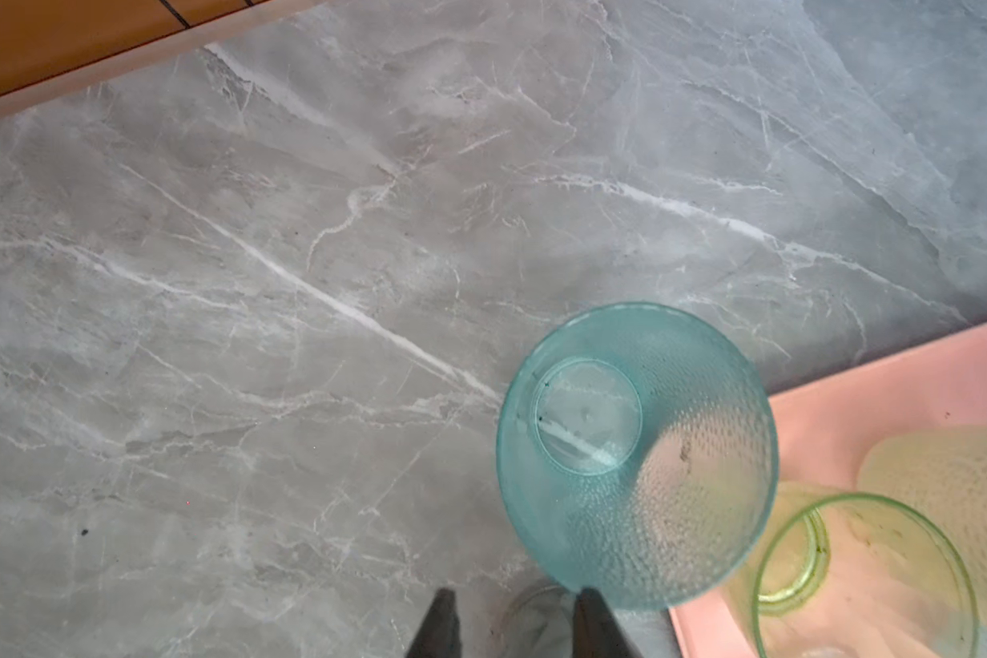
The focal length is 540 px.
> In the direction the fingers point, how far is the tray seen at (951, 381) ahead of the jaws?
0.156 metres
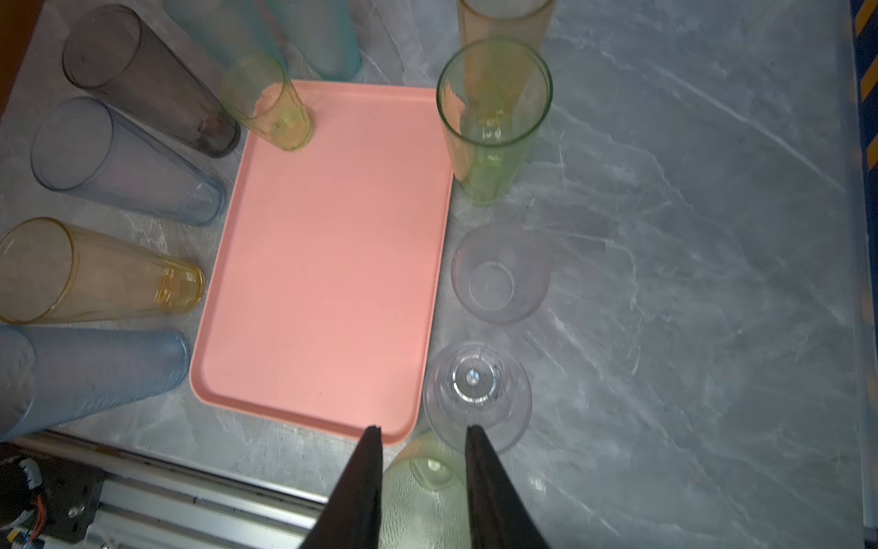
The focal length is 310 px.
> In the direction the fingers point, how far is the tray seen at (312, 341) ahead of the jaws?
0.216 metres
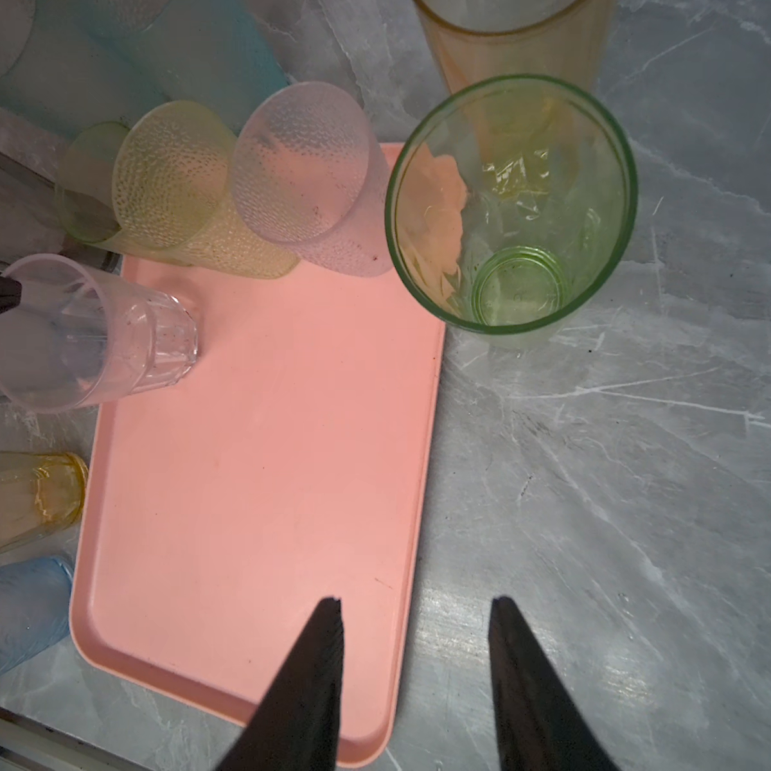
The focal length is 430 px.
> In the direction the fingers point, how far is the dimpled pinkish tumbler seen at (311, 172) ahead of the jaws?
0.165 metres
